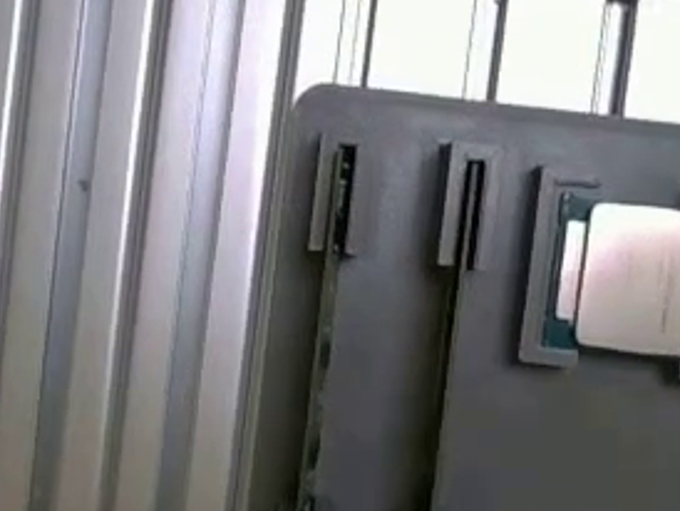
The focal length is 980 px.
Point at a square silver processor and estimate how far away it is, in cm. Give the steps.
Location: (644, 301)
Opposite edges: (642, 354), (663, 209)
Size in the image = sqrt((663 - 642)^2 + (354 - 209)^2) = 147 px
True size ≈ 4.2 cm
Depth = focal length * true size / size in the image = 980 * 4.2 / 147 = 28.0 cm
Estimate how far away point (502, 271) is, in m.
0.292
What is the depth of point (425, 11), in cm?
29.7
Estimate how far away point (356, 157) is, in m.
0.269
